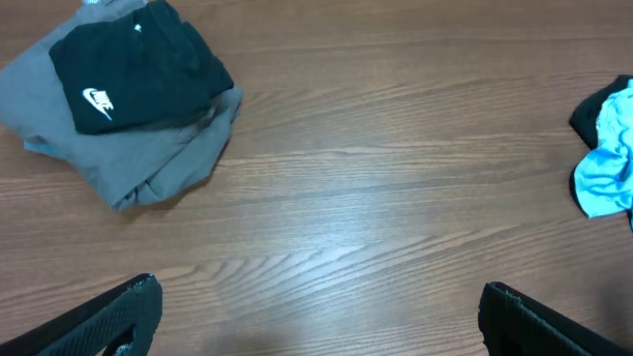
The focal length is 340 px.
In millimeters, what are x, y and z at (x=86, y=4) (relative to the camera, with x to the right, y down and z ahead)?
(-315, -237, 459)

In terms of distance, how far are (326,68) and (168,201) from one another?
355 millimetres

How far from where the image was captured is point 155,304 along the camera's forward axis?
0.314ft

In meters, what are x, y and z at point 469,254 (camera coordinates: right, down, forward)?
(0.239, 0.119, 0.521)

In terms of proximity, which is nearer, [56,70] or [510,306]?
[510,306]

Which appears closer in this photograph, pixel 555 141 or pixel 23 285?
pixel 23 285

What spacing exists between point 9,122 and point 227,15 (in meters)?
0.389

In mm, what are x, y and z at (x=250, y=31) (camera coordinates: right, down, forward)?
(-124, -277, 633)

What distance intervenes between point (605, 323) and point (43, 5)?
109.0 centimetres

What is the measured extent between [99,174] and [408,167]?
44.6cm

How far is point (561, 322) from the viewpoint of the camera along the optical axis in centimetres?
6.8

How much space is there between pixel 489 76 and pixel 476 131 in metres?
0.133

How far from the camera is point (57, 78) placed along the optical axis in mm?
435

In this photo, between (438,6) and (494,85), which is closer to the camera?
(494,85)

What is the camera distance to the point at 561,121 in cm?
61.9

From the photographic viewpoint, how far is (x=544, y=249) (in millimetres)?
532

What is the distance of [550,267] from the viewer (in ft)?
1.716

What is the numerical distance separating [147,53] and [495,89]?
0.597 meters

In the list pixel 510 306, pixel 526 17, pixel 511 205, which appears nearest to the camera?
pixel 510 306

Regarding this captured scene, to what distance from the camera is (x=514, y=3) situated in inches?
28.09

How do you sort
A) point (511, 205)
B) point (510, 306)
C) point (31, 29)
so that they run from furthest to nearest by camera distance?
point (31, 29) > point (511, 205) > point (510, 306)

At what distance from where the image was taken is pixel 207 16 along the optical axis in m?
0.638

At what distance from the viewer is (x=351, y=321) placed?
1.562ft
